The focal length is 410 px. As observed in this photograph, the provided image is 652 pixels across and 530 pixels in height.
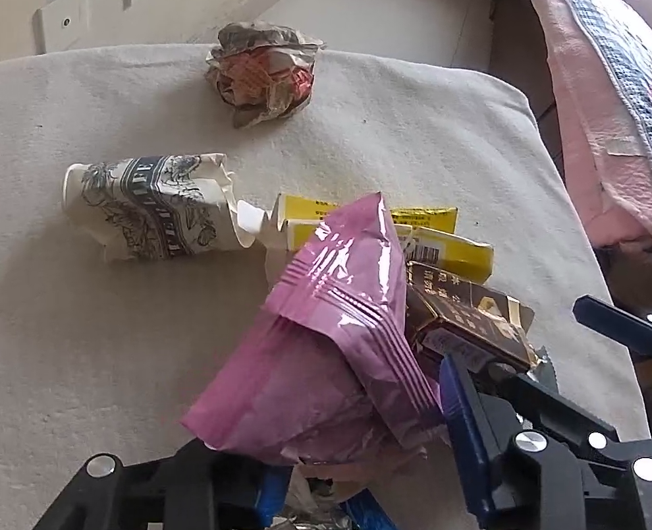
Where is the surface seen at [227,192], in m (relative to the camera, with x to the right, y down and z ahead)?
(-0.047, -0.034, 0.186)

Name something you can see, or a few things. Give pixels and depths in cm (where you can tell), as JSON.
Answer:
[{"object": "crumpled paper ball", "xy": [260, 82], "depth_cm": 21.6}, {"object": "crushed paper cup", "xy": [151, 211], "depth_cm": 17.4}, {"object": "white cloth-covered table", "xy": [14, 336]}, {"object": "pink snack bag", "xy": [323, 355], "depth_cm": 8.8}]

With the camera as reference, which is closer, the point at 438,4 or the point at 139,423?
the point at 139,423

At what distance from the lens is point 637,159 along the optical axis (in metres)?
0.385

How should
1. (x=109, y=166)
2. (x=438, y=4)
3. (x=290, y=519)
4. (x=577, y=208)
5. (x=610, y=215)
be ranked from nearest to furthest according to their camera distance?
(x=290, y=519)
(x=109, y=166)
(x=610, y=215)
(x=577, y=208)
(x=438, y=4)

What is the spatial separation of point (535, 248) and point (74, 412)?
0.325m

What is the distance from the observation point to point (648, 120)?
417 millimetres

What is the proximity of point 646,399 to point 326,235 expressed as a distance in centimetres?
65.9

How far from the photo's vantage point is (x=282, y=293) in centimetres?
9.5

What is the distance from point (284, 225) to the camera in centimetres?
17.6

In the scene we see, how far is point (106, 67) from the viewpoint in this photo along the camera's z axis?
0.788 feet

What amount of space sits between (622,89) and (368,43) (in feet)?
2.739

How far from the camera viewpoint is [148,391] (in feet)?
0.570

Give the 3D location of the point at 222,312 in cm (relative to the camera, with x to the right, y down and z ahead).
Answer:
(-5.3, 2.4, 20.1)

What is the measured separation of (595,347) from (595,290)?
0.055 metres

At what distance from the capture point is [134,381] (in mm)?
173

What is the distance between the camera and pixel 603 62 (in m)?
0.528
